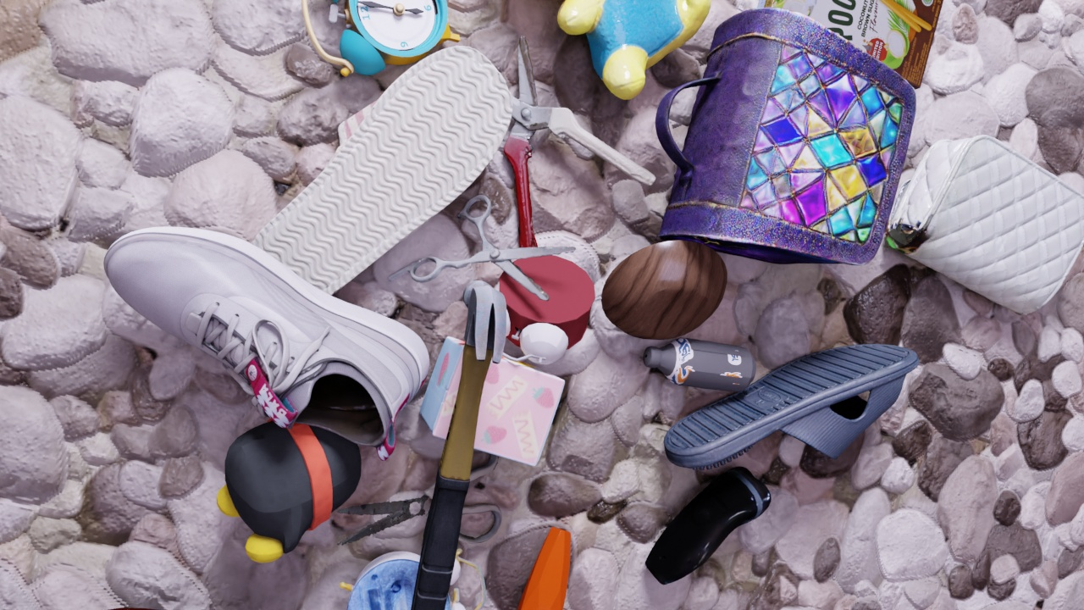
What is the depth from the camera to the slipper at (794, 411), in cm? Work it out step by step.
Opposite edges: (673, 424), (899, 395)
True size across the view ≈ 22.3 cm
Apparent size = √((899 - 673)² + (424 - 395)²) = 228 px
Focal length ≈ 780 px
Depth = focal length · true size / apparent size = 780 · 22.3 / 228 = 76.3 cm
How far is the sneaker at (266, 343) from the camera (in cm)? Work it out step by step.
Opposite edges: (107, 250), (402, 406)
True size across the view ≈ 25.7 cm
Apparent size = √((402 - 107)² + (406 - 250)²) = 334 px
Depth = focal length · true size / apparent size = 780 · 25.7 / 334 = 60.0 cm
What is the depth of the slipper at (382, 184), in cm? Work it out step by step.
Opposite edges: (291, 270), (495, 66)
True size across the view ≈ 24.6 cm
Apparent size = √((495 - 291)² + (270 - 66)²) = 288 px
Depth = focal length · true size / apparent size = 780 · 24.6 / 288 = 66.6 cm
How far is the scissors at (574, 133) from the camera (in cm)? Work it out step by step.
Opposite edges: (518, 39), (653, 183)
True size across the view ≈ 17.9 cm
Apparent size = √((653 - 518)² + (183 - 39)²) = 197 px
Depth = focal length · true size / apparent size = 780 · 17.9 / 197 = 70.9 cm
